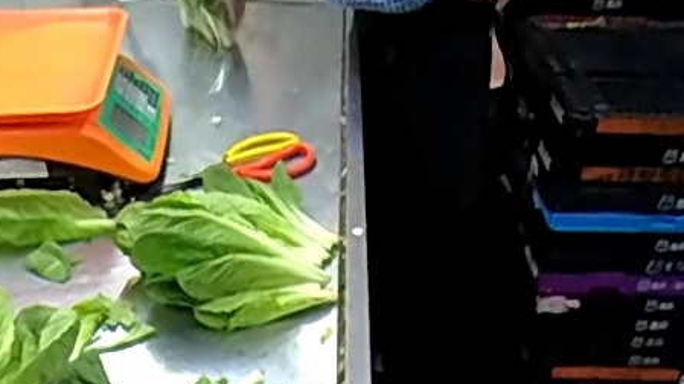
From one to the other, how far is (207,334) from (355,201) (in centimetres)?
20.0

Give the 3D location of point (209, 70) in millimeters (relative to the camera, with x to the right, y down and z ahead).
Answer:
(-188, -172, 1217)

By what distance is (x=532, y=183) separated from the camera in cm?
114.4

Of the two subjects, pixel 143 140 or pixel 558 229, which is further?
pixel 558 229

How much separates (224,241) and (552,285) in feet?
1.925

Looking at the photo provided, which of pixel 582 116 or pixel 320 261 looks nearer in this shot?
pixel 320 261

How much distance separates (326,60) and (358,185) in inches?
12.33

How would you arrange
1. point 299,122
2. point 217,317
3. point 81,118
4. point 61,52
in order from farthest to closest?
point 299,122, point 61,52, point 81,118, point 217,317

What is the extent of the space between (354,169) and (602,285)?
0.438 meters

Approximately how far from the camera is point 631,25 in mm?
1004

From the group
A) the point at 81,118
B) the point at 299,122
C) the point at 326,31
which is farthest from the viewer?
the point at 326,31

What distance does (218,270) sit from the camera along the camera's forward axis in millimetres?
728

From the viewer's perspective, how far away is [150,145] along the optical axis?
0.952m

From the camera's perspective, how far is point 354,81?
105.0 centimetres

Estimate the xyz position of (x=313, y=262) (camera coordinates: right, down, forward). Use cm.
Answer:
(-2.7, 6.5, 79.4)

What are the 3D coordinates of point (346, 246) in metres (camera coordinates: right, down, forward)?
(0.004, 0.051, 0.815)

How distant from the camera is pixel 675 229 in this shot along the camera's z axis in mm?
1056

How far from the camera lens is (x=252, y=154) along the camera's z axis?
950mm

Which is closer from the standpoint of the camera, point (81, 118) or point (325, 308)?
point (325, 308)

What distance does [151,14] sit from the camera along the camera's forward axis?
151.6cm

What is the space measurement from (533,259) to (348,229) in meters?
0.444

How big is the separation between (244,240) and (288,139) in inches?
8.71

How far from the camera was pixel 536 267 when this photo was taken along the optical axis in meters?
1.180
